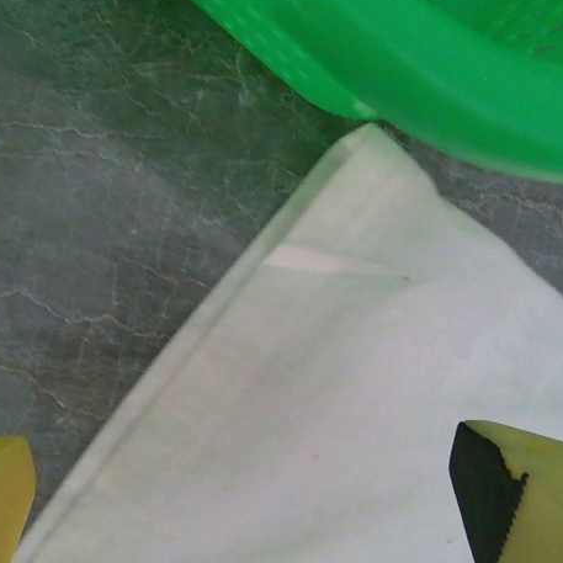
Does the ray from the fingers go within 4 centimeters of the green basket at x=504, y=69?
no
Does the ray from the fingers go within 3 centimeters of the cloth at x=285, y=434?
no
Tell me how much farther the gripper must advance to line up with the cloth. Give it in cm. Round it.
5 centimeters
From the tips of the fingers, how far forward along the approach axis is the green basket in cm? Round it.
1 centimeter
